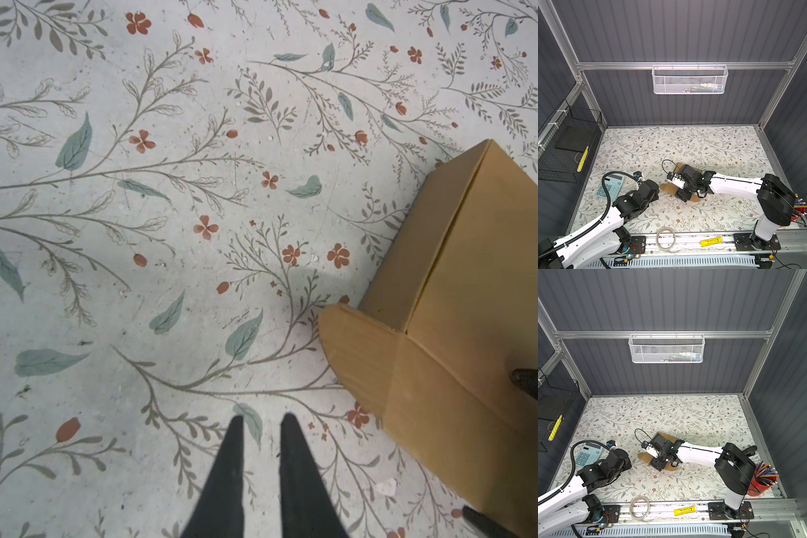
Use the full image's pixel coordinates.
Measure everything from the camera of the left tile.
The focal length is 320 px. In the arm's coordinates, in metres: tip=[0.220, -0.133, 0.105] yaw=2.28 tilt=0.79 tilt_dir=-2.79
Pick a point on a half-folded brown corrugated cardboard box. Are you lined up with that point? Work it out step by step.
Half-folded brown corrugated cardboard box: at (500, 279)
Where the gripper would land if lowered straight down: (205, 388)
Gap right in the image ≈ 0.162 m
Gap up in the image ≈ 0.056 m
Image right, in the arm's axes = (cos(yaw), sin(yaw)) = (cos(2.28), sin(2.28)) = (-0.651, 0.759)
Image up, in the arm's axes = (-sin(yaw), cos(yaw)) = (-0.759, -0.651)
Move = gap right * image right + gap up * image up = 0.162 * (-0.651, 0.759) + 0.056 * (-0.759, -0.651) = (-0.148, 0.087) m
New position = tip + move = (0.220, -0.133) + (-0.148, 0.087) = (0.072, -0.046) m
Length of the move = sqrt((-0.148)^2 + 0.087^2) = 0.172 m
Lined up (within 0.02 m)? 0.172 >= 0.02, so no
